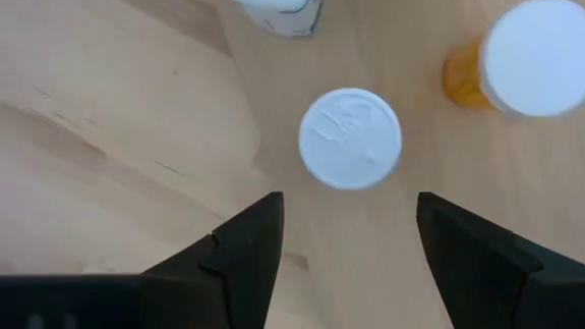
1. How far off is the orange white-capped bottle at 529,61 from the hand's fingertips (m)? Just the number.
0.088
